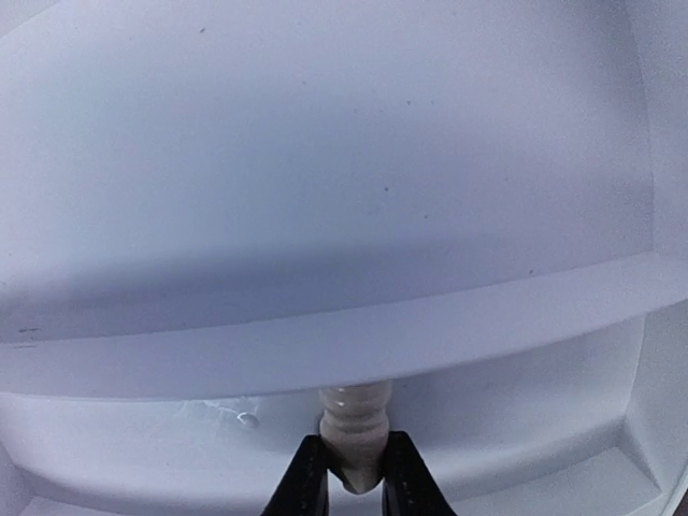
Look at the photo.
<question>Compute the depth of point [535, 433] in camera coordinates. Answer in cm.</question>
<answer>approximately 9.9cm</answer>
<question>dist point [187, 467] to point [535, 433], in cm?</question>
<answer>approximately 11.3cm</answer>
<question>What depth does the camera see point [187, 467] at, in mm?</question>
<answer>approximately 96mm</answer>
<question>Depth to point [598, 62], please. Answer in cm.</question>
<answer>approximately 7.5cm</answer>
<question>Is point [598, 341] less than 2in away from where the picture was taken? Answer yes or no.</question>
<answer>no</answer>
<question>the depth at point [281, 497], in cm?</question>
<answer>approximately 6.1cm</answer>
